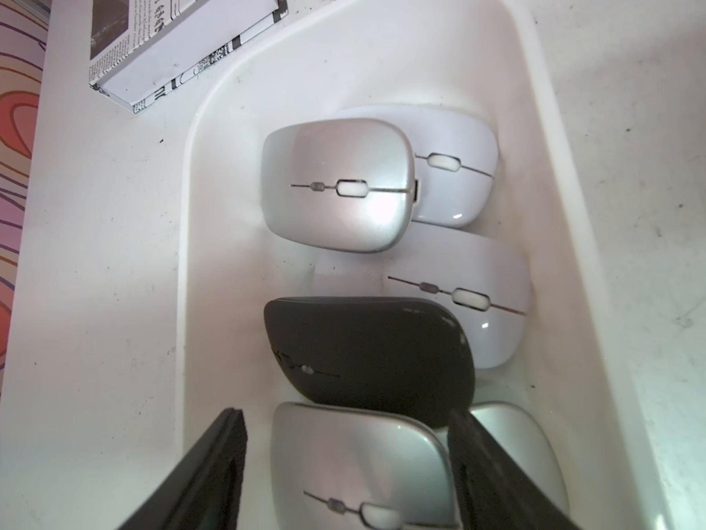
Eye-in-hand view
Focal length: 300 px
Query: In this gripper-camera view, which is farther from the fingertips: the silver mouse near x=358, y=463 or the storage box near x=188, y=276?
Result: the storage box
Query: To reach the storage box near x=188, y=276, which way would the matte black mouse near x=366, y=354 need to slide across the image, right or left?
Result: left
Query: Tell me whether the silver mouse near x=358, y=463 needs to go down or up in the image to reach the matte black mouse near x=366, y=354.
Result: up
